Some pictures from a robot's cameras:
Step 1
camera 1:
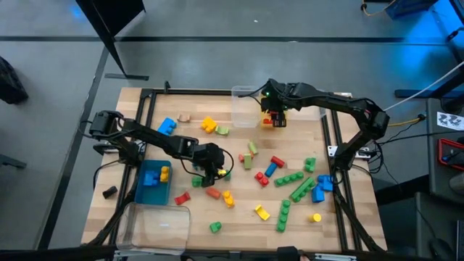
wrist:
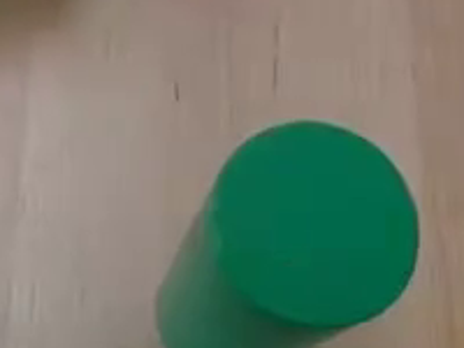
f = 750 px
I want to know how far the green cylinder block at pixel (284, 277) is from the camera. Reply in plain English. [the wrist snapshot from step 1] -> About 0.101 m.
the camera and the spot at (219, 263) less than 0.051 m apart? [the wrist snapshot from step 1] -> No.
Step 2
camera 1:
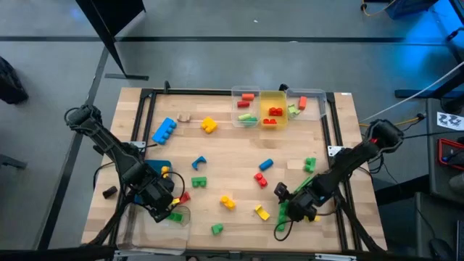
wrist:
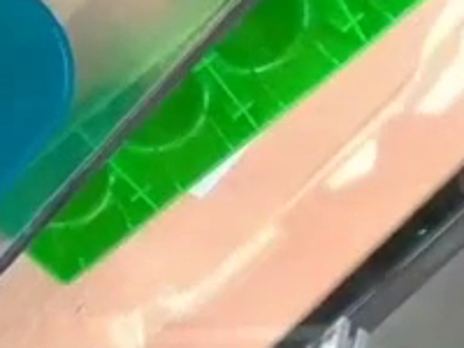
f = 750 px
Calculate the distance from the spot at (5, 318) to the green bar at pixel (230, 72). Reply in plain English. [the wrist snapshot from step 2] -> It's about 0.118 m.
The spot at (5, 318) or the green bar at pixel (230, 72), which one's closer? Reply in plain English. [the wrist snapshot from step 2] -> The green bar at pixel (230, 72) is the nearer one.
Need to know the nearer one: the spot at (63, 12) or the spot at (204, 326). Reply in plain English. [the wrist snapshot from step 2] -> Closer: the spot at (63, 12)
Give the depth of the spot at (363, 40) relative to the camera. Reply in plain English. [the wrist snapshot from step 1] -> Roughly 0.195 m from the viewpoint.
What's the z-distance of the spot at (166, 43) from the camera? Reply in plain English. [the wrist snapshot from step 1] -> The camera is 0.180 m from the spot at (166, 43).
